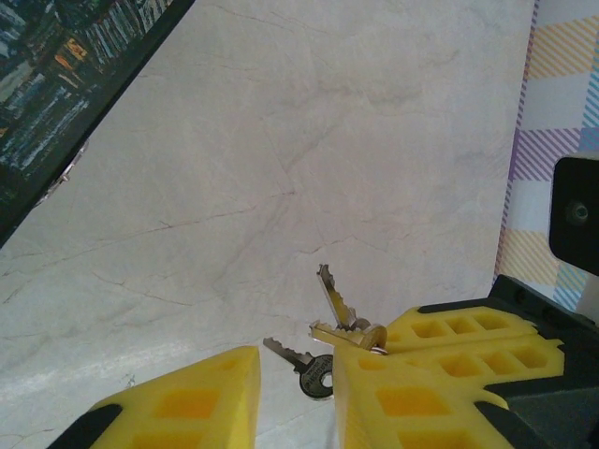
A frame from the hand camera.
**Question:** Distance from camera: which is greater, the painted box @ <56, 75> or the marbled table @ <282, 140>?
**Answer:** the marbled table

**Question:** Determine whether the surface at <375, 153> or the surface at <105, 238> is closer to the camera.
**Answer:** the surface at <105, 238>

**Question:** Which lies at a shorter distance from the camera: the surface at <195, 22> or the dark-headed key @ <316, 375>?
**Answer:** the dark-headed key @ <316, 375>

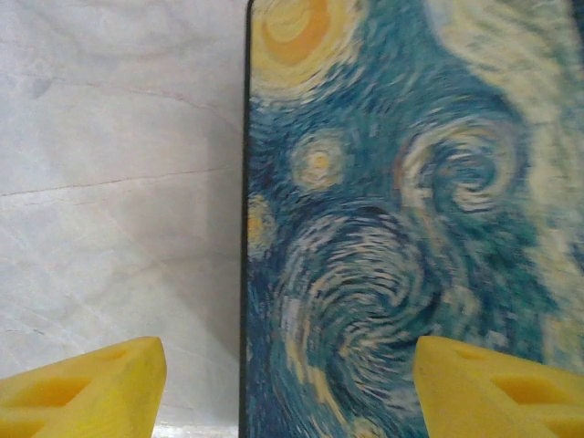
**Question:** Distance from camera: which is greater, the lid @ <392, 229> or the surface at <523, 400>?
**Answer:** the lid @ <392, 229>

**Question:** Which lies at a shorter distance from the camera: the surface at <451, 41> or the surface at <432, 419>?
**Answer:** the surface at <432, 419>

